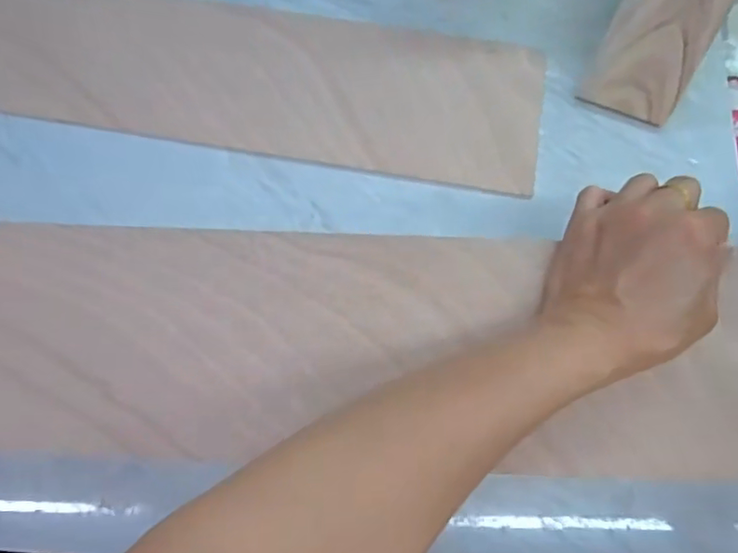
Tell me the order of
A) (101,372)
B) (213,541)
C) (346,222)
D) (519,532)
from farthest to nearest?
1. (346,222)
2. (519,532)
3. (101,372)
4. (213,541)

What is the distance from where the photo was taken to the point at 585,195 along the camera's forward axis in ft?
1.174

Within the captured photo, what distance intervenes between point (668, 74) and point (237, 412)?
1.358ft

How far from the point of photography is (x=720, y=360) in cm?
33.7

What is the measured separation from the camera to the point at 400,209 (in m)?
0.442

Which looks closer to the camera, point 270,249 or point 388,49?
point 270,249

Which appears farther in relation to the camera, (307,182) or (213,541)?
(307,182)

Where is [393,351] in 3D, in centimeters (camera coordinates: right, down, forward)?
(1.4, 4.4, 33.1)

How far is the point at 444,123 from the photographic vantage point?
45.8cm

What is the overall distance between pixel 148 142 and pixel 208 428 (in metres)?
0.260

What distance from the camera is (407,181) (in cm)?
44.9

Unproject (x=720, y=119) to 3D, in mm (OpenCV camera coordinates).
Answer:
(292, -131, 464)

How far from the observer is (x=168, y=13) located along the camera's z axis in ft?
1.576

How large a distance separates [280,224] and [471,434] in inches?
9.40

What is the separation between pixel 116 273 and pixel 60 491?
0.227 meters

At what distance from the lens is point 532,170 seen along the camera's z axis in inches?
17.75

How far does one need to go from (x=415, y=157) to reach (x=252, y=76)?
0.521 feet

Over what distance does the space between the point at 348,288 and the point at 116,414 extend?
0.157 m

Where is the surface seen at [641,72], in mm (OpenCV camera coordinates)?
(219, -165, 447)

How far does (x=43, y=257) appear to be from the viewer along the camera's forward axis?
1.134 ft

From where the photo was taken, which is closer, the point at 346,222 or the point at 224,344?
the point at 224,344

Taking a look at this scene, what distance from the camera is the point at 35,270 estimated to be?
341 millimetres

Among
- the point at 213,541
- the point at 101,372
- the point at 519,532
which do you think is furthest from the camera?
the point at 519,532
